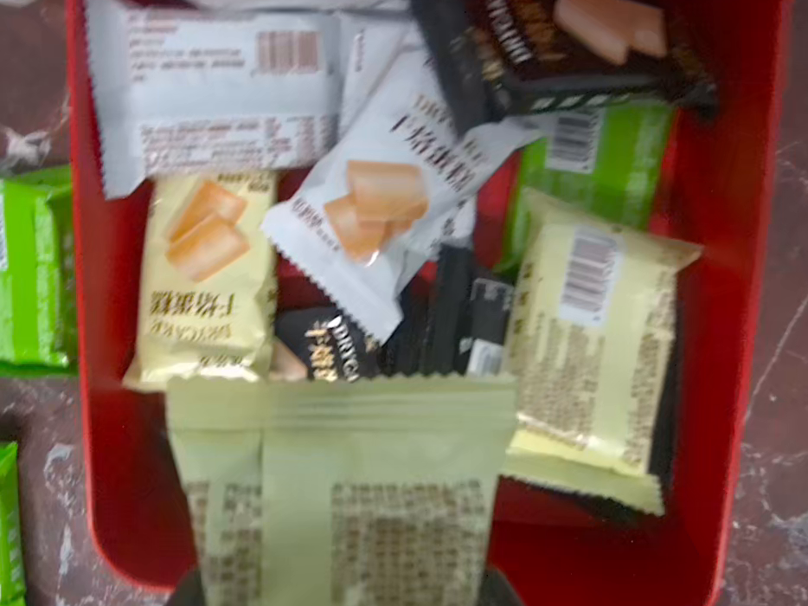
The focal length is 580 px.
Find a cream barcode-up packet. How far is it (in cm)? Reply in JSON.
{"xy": [592, 325], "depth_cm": 16.8}
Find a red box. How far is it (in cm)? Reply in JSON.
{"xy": [621, 584], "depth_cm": 18.5}
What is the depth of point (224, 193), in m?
0.200
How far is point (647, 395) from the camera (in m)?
0.165
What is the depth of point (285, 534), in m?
0.073
